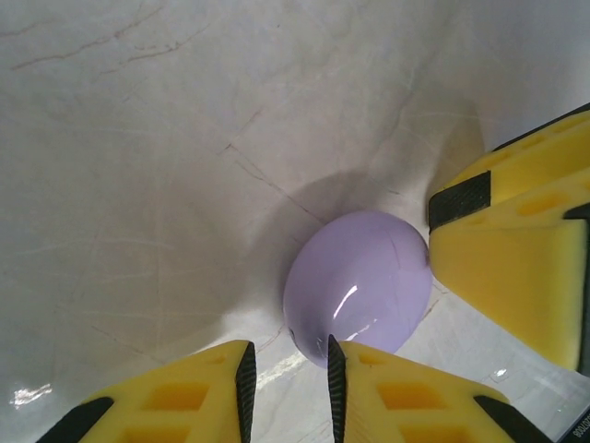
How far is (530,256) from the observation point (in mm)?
77

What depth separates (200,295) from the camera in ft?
0.308

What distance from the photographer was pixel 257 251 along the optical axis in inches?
3.90

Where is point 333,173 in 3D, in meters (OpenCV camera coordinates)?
(0.013, -0.014, 0.105)

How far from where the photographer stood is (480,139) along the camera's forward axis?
13.7cm

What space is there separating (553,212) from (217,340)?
0.286 feet

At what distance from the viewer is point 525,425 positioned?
55mm

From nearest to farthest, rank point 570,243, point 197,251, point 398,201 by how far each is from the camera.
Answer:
point 570,243, point 197,251, point 398,201

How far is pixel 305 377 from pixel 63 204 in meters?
0.092

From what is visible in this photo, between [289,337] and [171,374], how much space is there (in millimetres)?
49

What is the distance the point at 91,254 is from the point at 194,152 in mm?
31

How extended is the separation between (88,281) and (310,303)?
53 millimetres

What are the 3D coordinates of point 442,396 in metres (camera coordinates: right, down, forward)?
(0.027, 0.031, 0.064)

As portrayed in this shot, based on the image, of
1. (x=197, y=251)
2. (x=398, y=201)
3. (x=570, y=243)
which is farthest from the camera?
(x=398, y=201)

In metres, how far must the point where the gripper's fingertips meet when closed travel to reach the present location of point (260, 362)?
0.022

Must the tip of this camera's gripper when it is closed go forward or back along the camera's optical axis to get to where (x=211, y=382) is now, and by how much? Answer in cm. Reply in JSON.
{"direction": "back", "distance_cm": 2.4}

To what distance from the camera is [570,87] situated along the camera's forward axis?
16.0 centimetres

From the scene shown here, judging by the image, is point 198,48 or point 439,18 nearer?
point 198,48

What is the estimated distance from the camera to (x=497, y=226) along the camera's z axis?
84mm

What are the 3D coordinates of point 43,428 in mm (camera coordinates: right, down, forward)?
(-57, 47, 83)

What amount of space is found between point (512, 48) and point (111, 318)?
157 mm

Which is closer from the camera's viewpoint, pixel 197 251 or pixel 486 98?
pixel 197 251

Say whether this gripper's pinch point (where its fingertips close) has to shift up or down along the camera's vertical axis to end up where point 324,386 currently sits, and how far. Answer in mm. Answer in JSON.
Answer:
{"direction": "down", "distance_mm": 24}

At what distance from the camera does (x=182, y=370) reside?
0.072 metres

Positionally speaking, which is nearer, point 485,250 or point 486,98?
point 485,250

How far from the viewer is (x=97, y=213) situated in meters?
0.076

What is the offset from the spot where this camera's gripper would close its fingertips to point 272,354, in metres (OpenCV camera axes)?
(-0.006, 0.006, 0.020)
